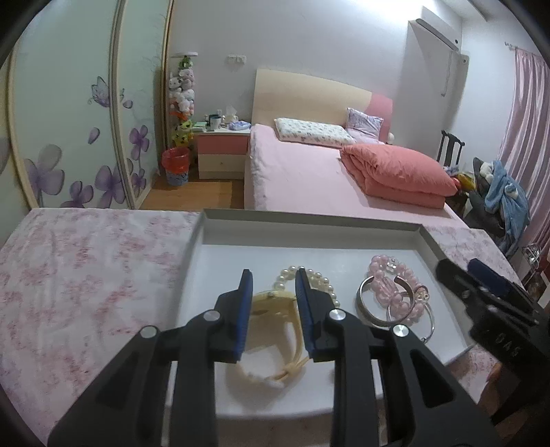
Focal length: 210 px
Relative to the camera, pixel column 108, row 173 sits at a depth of 99.2 centimeters.
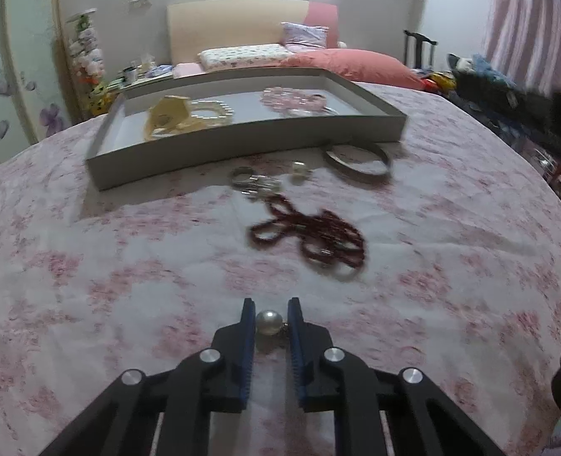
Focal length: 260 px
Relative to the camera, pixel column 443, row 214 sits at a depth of 18.9 centimeters.
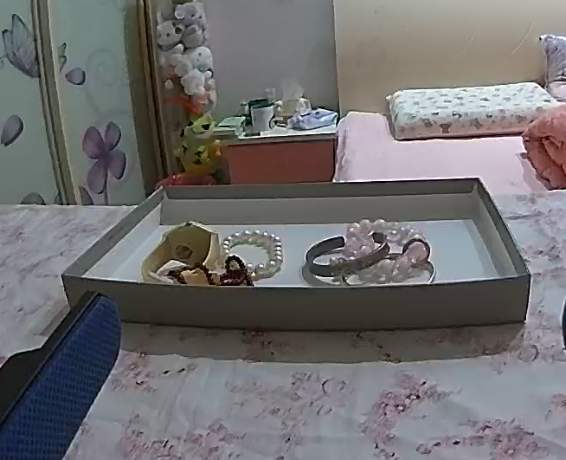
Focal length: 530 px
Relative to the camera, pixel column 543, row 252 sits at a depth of 40.3 centimeters.
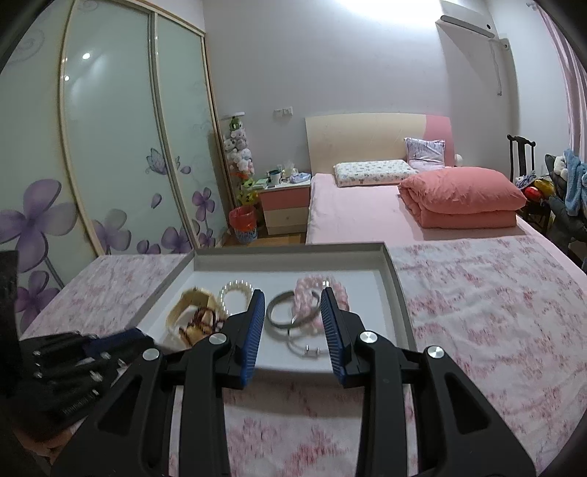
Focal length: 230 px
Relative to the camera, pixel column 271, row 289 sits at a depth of 31.4 centimeters.
